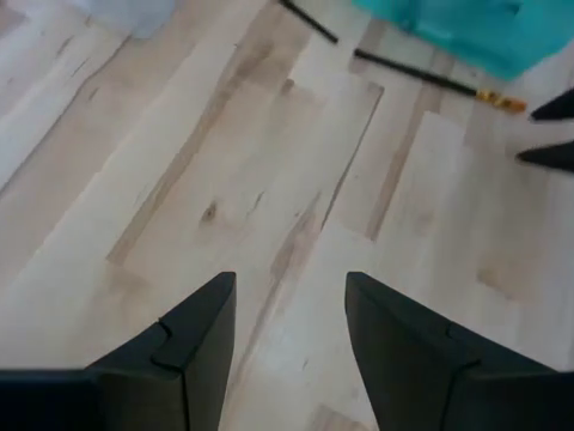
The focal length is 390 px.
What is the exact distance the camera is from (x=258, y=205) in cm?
30.9

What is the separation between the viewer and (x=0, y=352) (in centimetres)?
23.1

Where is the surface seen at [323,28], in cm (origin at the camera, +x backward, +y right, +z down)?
(-39.4, 3.6, -18.9)

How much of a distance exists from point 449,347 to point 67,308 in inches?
10.10

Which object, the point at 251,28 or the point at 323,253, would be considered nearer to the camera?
the point at 323,253

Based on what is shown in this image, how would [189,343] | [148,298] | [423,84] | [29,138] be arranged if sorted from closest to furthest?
[189,343] → [148,298] → [29,138] → [423,84]

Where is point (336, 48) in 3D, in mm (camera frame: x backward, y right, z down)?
(-391, 49, -166)

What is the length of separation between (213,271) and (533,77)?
405mm

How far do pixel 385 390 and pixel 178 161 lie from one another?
262 mm

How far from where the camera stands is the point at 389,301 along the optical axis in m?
0.087

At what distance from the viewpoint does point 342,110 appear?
36.4 centimetres

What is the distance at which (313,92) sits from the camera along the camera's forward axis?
364 mm

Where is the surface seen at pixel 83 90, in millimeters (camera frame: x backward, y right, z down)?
(-312, -171, -105)

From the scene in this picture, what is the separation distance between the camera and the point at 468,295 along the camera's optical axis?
12.65 inches

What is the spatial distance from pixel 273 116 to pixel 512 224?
233 millimetres

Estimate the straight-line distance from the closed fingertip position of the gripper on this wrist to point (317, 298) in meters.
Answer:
0.188

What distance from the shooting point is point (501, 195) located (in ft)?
1.204

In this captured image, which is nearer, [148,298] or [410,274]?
[148,298]

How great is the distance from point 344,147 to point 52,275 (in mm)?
254

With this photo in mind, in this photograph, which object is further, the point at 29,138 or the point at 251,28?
the point at 251,28

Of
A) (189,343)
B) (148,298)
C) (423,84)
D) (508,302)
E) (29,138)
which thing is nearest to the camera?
(189,343)

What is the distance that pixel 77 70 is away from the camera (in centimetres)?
31.7

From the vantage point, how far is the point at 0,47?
1.014 feet

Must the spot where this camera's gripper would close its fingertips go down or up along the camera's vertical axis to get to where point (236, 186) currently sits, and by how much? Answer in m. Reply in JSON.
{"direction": "up", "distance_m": 0.044}

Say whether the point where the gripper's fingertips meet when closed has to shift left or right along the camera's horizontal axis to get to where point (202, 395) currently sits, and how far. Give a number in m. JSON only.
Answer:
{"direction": "left", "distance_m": 0.017}

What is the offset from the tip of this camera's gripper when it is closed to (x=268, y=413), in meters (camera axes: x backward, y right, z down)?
(-0.145, -0.015, 0.112)

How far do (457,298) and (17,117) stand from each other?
37.8 cm
